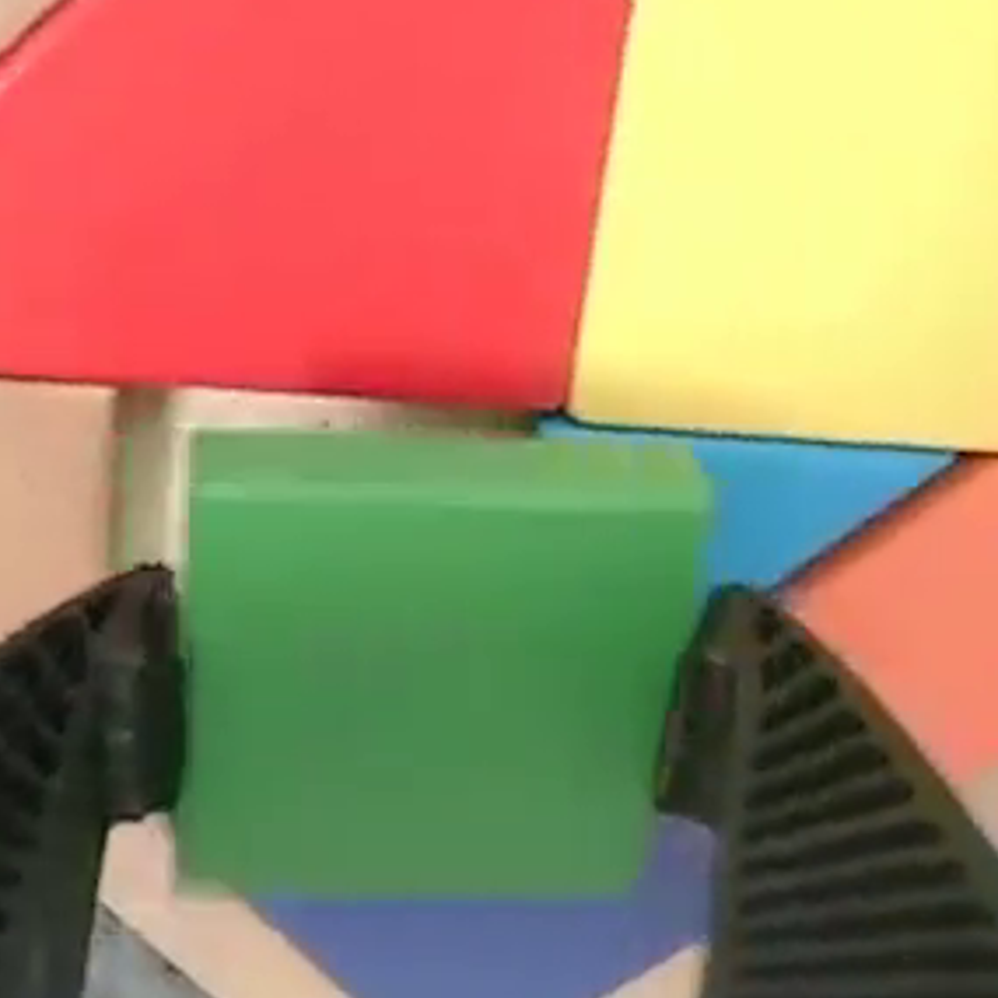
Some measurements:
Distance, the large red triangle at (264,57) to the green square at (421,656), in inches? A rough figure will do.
2
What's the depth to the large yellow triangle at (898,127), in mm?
117
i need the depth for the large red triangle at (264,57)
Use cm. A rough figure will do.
11
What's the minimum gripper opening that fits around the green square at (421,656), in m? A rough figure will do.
0.04
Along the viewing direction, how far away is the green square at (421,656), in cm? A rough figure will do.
12
